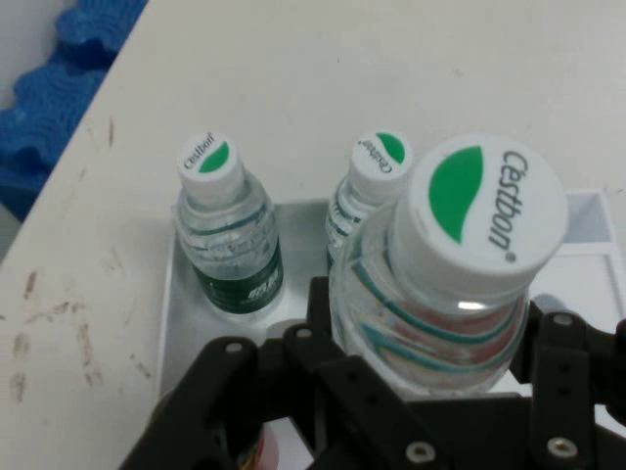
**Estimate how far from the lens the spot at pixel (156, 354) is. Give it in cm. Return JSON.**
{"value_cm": 44.4}

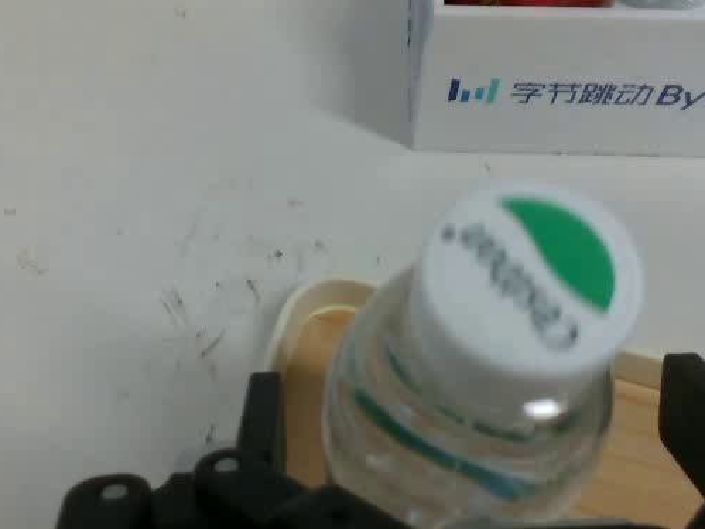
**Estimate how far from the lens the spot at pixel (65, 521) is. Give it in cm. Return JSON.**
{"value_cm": 12.0}

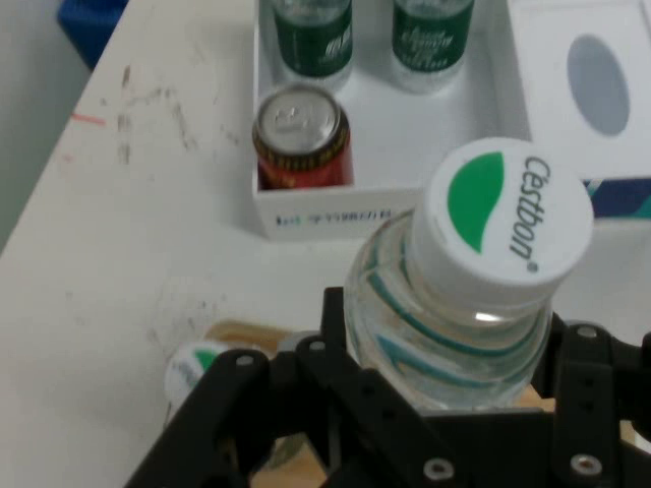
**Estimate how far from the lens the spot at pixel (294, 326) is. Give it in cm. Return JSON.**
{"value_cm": 45.4}

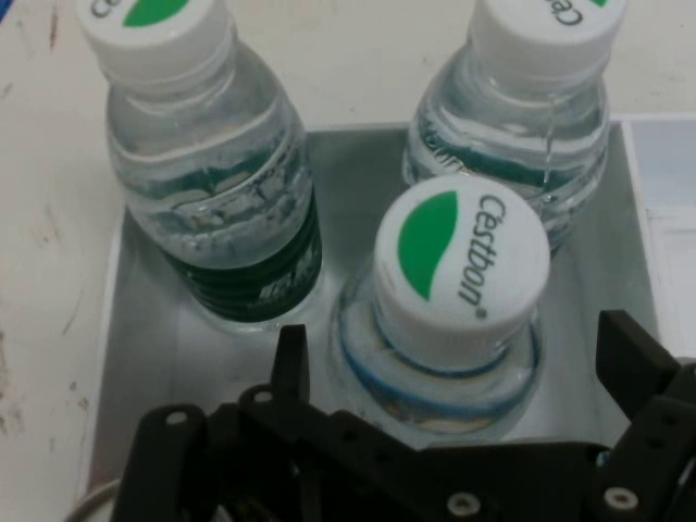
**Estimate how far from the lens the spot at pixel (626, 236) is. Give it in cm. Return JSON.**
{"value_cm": 24.6}

